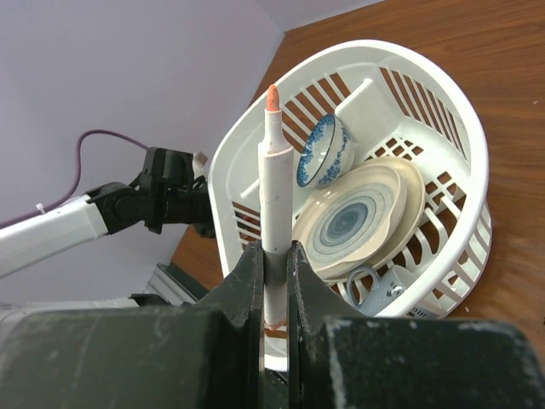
Point [129, 280] appears at a camera distance of 82.9 cm.
The distance from the camera to point [343, 22] is 75.8 cm.
In this image, the depth of point [196, 119] is roughly 85.0 cm.
The picture puts point [406, 275] at a depth of 37.4 cm.
The distance of point [220, 276] from point [196, 119] is about 41.0 cm.
The camera depth at point [140, 137] is 77.4 cm.
From where the picture was taken, point [220, 276] is about 68.7 cm away.
The camera sees point [329, 177] at a depth of 48.0 cm.
